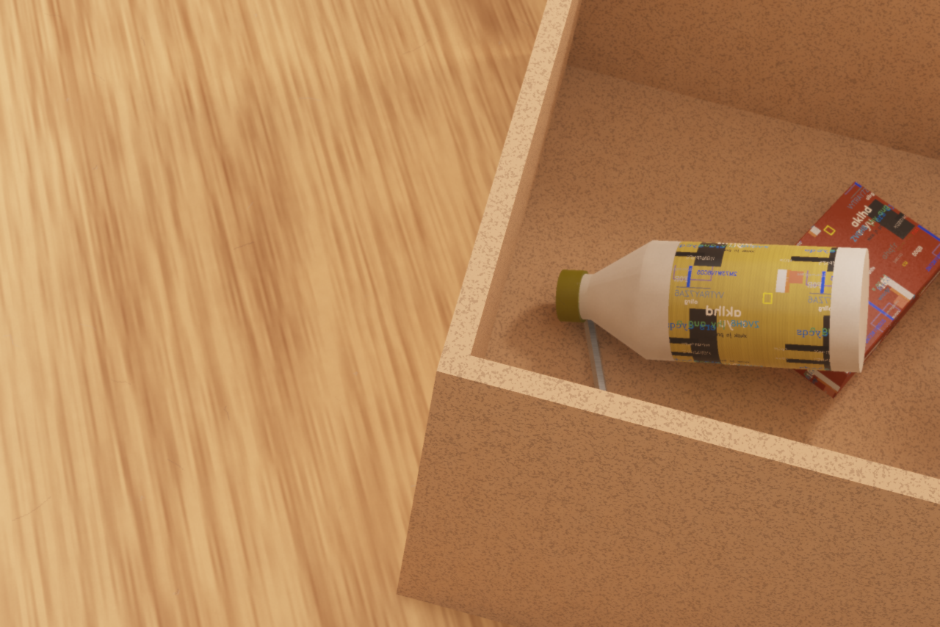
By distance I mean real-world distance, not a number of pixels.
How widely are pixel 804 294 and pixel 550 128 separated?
23.4cm

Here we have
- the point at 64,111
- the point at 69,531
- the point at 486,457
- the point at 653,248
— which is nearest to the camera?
the point at 486,457

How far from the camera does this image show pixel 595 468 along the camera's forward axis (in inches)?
25.27

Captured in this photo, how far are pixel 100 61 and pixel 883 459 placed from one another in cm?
53.4

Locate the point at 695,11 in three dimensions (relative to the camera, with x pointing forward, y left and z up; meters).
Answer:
(0.945, -0.139, 0.186)

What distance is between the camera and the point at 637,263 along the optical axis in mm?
845

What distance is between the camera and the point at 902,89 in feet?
3.138

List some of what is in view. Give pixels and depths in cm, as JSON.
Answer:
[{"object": "bottle", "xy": [729, 303], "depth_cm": 82.0}]

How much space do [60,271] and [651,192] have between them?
35.9 cm

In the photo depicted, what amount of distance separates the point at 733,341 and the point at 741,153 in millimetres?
198

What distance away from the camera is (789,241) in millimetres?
947

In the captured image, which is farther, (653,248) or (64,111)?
(64,111)

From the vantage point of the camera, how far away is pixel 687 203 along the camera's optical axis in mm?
954

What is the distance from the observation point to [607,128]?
3.218 ft

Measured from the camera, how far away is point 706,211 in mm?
952

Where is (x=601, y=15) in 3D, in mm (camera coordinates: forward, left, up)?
(966, -82, 187)

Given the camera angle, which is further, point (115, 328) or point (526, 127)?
point (115, 328)

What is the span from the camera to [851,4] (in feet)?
2.993
